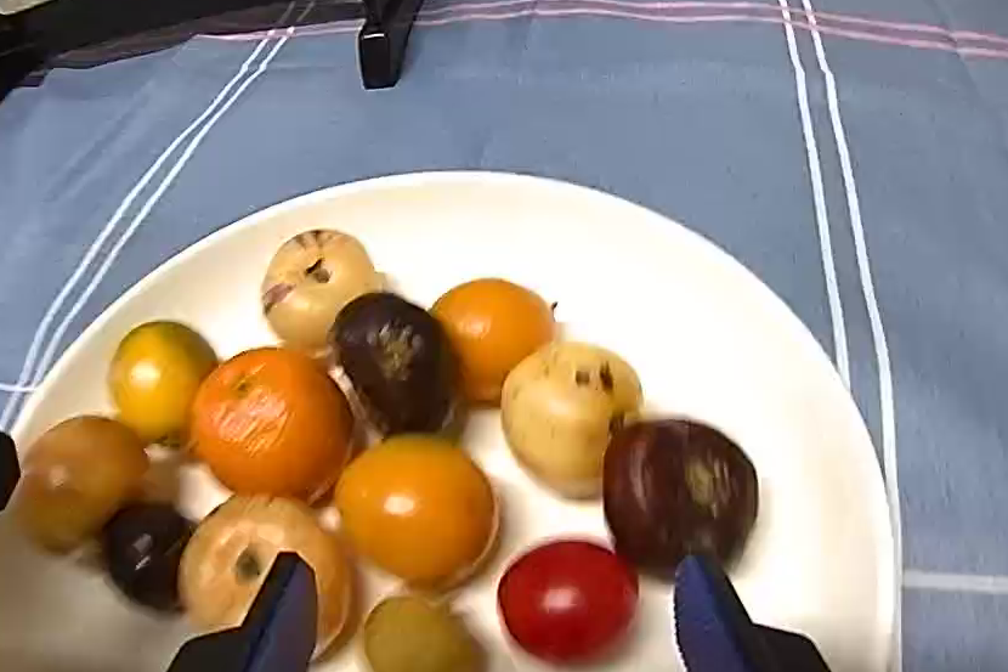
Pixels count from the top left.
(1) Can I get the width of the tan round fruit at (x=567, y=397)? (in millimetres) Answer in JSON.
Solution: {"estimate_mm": 31}
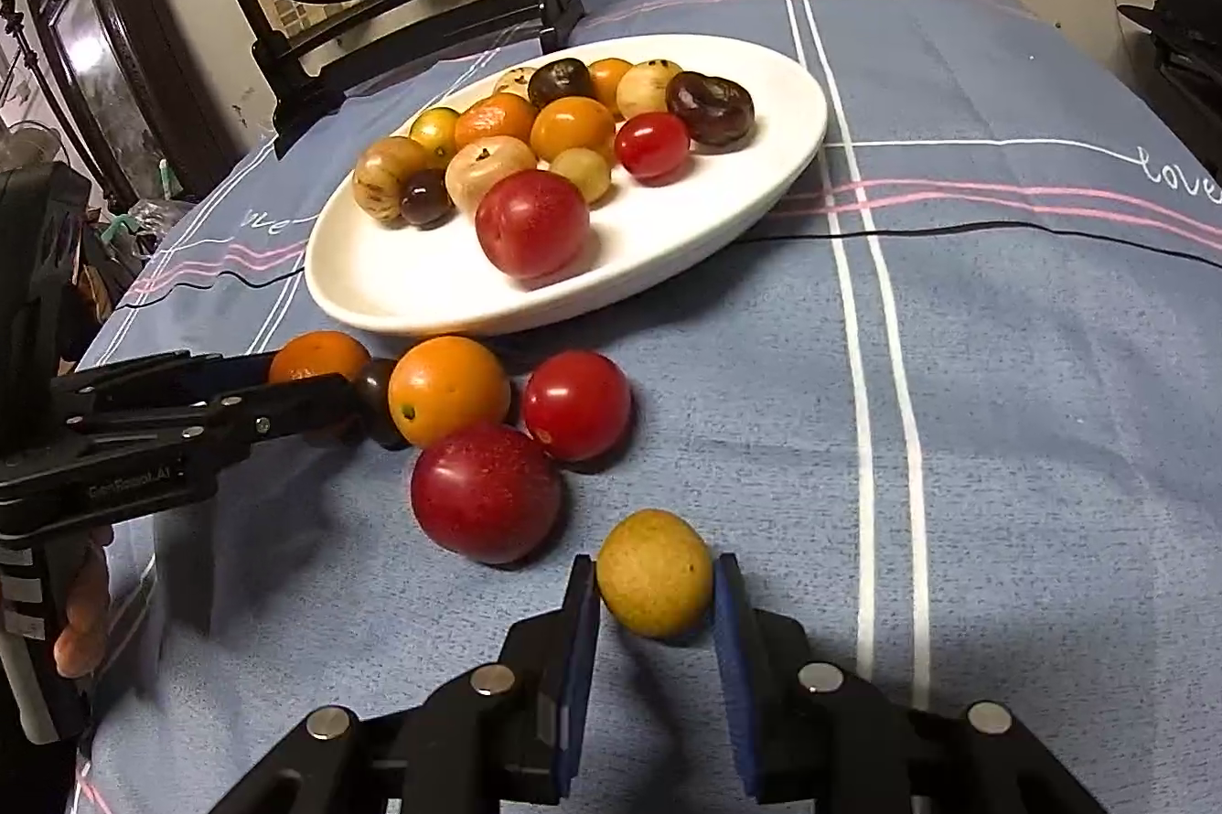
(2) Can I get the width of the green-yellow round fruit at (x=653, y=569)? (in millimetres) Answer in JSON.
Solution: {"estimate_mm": 23}
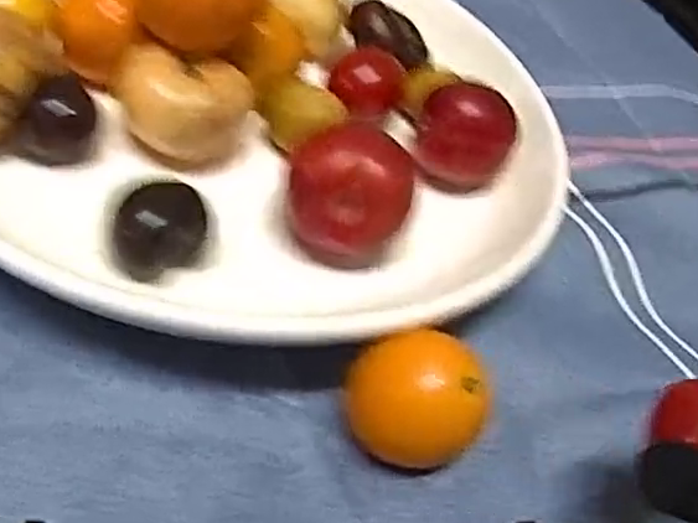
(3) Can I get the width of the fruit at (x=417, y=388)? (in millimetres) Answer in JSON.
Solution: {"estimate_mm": 37}
